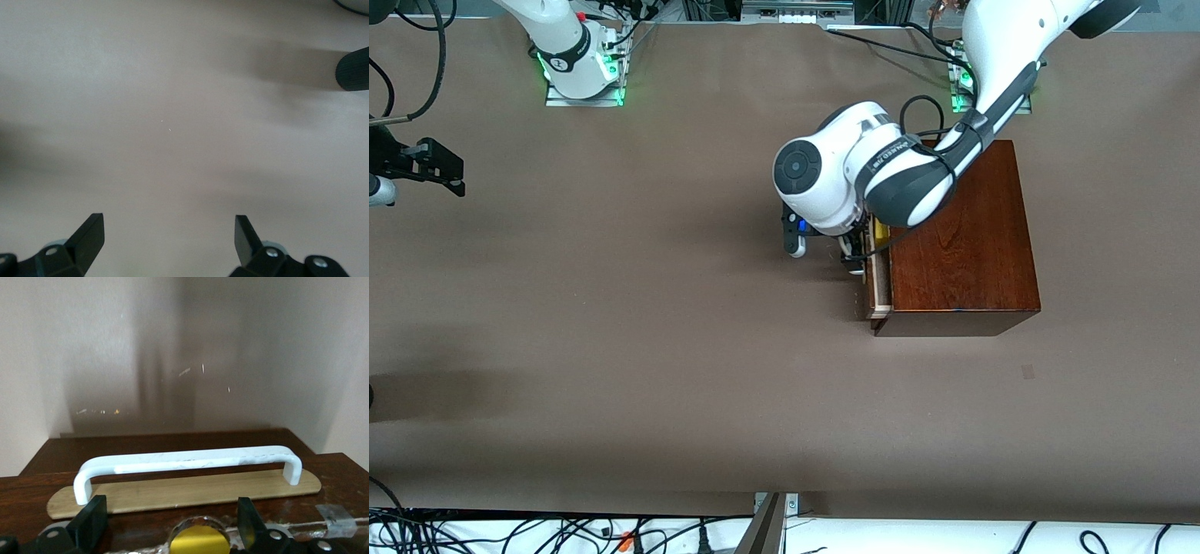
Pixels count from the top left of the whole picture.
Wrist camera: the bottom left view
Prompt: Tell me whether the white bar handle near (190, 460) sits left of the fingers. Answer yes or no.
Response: No.

